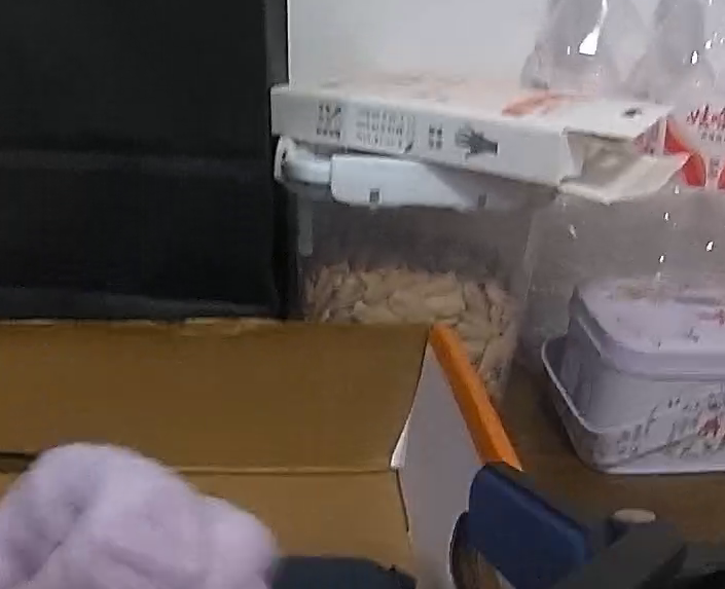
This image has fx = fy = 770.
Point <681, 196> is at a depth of 36.6 centimeters.
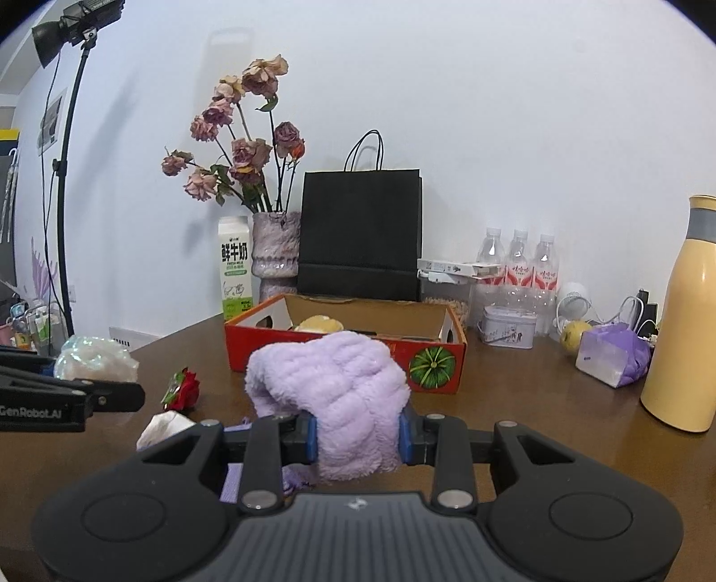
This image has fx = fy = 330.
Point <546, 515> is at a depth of 4.6 centimeters.
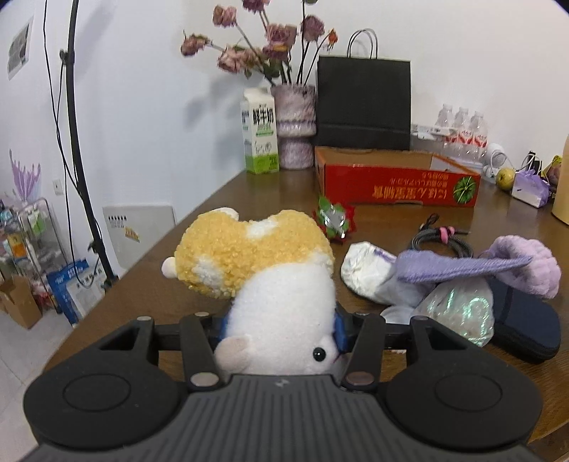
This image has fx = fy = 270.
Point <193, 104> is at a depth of 79.6 centimeters.
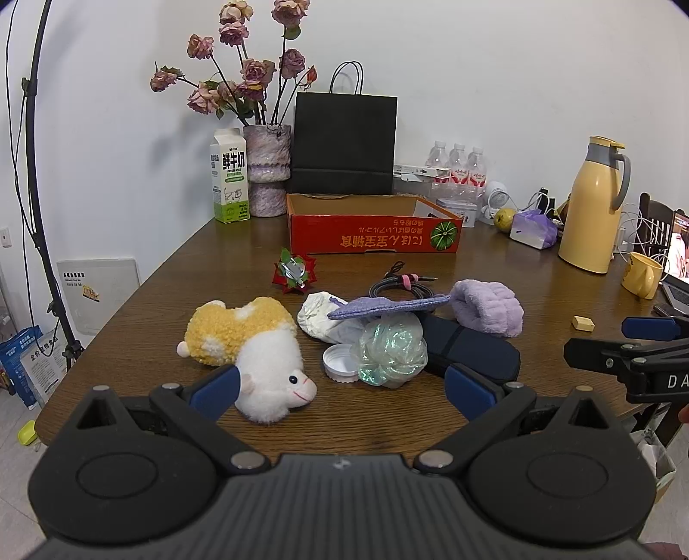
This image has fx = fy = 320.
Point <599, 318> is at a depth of 39.4 centimeters.
